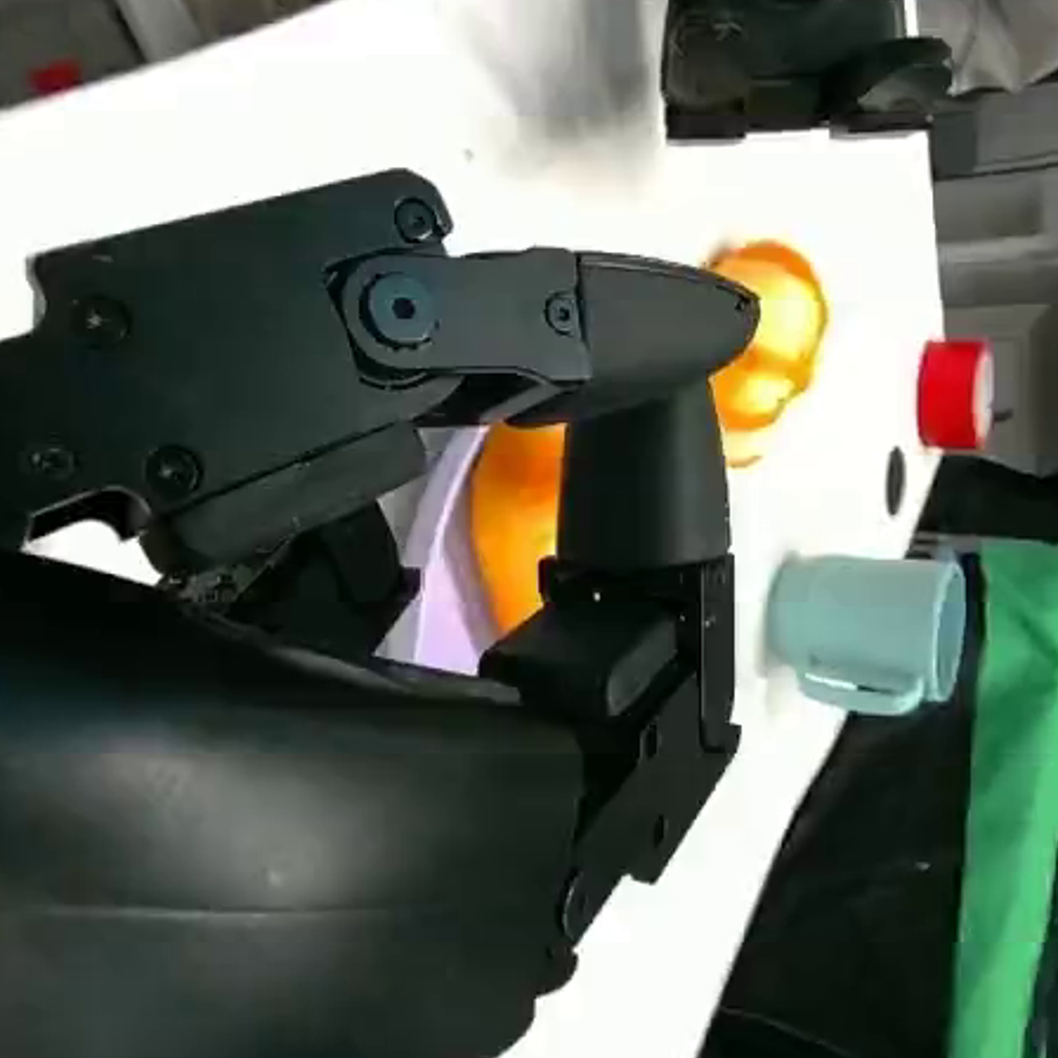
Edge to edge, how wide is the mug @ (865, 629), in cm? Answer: Something like 11.3 centimetres.
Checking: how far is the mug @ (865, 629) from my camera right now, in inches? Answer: Depth: 19.5 inches.
